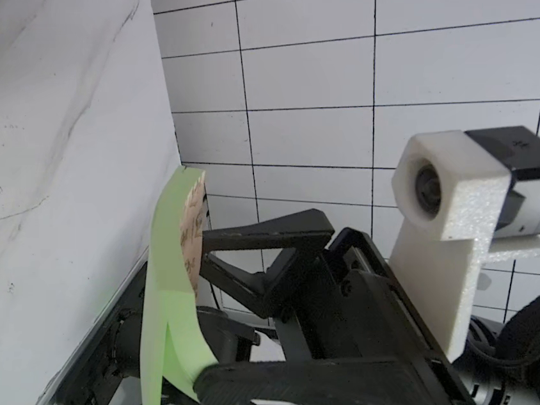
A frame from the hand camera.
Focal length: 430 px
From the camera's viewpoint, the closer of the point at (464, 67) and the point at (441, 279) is the point at (441, 279).
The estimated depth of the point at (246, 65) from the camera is 59.0 cm.
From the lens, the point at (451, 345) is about 19.3 cm away.
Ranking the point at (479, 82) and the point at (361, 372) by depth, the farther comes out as the point at (479, 82).
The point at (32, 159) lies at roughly 32.3 cm from the camera.
